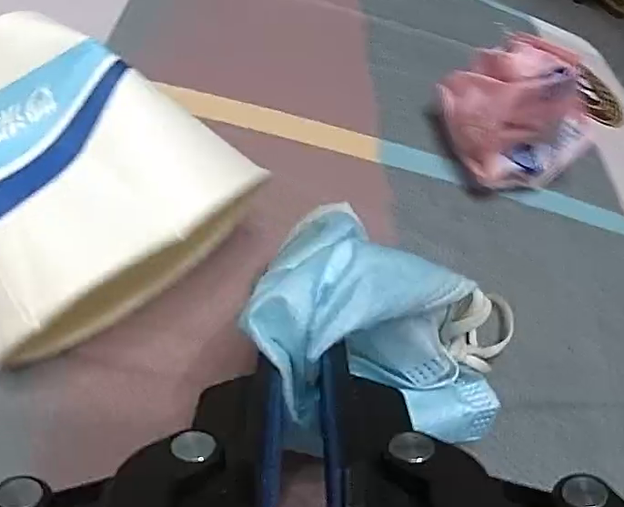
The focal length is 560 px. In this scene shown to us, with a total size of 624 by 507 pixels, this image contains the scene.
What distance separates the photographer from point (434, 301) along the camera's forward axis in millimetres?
127

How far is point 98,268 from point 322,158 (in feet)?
0.385

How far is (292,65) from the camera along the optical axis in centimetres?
25.1

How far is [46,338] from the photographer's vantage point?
12.8 centimetres

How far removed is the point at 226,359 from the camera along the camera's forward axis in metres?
0.159

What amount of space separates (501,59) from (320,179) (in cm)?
9.8

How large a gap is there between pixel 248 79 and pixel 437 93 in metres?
0.103

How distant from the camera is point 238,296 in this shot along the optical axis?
172 mm

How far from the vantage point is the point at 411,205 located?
0.222 m

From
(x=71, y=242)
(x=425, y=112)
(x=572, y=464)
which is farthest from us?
(x=425, y=112)

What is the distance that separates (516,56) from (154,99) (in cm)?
15.6

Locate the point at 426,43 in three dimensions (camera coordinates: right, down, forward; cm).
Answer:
(6.8, -12.2, 30.7)

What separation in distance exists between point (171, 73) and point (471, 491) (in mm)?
201

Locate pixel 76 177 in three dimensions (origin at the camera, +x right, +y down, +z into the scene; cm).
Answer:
(-6.0, -1.9, 13.4)

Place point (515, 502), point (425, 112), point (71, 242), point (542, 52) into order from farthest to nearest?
1. point (425, 112)
2. point (542, 52)
3. point (71, 242)
4. point (515, 502)

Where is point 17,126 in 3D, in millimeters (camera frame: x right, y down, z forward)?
(-79, -33, 132)

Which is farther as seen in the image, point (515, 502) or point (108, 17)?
point (108, 17)

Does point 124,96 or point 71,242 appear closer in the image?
point 71,242

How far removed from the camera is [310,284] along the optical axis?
119 mm

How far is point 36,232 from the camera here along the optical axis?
0.124 m

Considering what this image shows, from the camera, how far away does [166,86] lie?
0.703 feet

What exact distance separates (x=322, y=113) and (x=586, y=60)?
0.283 meters
